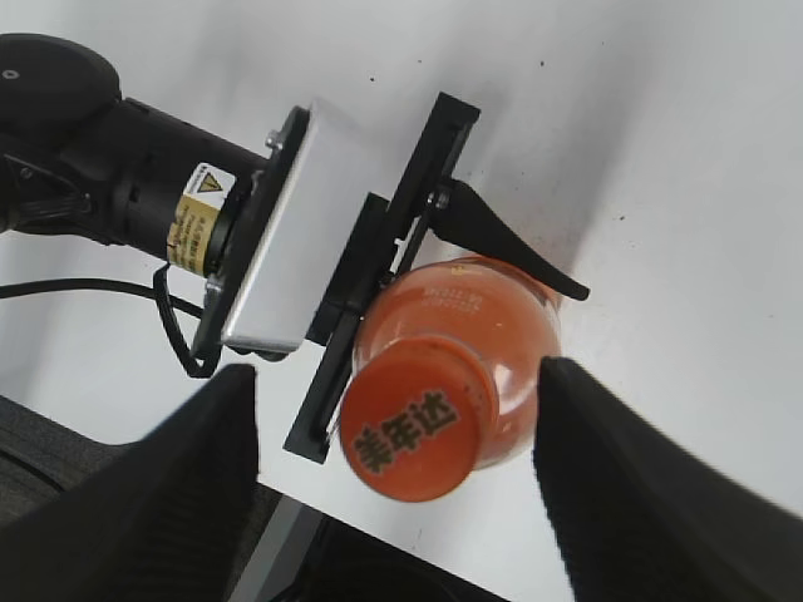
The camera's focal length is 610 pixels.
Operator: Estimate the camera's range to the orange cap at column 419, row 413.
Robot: 115 millimeters
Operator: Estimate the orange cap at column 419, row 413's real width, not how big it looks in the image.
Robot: 28 millimeters
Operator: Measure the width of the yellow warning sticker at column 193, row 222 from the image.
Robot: 15 millimeters
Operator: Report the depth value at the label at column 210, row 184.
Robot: 228 millimeters
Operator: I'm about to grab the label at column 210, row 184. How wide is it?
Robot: 15 millimeters
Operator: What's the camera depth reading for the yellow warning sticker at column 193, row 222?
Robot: 227 millimeters
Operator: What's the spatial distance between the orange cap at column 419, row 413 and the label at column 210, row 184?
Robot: 147 millimeters
